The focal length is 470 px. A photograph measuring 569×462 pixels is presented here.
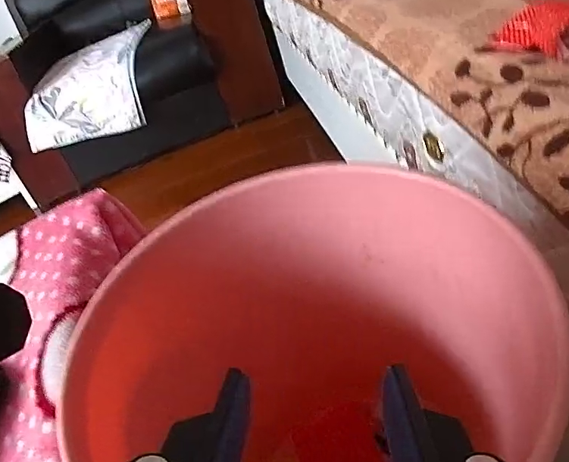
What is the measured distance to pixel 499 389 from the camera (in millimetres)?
228

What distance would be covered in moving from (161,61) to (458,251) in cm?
120.9

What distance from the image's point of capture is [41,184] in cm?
140.6

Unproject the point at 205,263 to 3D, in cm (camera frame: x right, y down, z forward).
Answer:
(-4.6, 1.9, 27.0)

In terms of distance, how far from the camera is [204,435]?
0.09m

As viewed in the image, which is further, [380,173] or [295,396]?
[295,396]

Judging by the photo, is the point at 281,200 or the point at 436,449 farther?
the point at 281,200

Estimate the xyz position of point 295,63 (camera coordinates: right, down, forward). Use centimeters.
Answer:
(2.4, -43.8, 117.0)

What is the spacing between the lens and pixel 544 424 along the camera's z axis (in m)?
0.12

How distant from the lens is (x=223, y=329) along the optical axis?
0.29m

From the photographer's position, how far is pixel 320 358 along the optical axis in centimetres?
32.4

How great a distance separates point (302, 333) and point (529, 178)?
0.19 meters

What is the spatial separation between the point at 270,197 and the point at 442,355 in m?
0.15

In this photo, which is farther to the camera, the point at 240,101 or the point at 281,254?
the point at 240,101

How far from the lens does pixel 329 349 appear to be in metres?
0.32

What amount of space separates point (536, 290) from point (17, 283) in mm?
347

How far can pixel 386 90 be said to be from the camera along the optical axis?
22.58 inches

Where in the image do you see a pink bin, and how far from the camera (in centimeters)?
[314,230], 27.8 centimeters
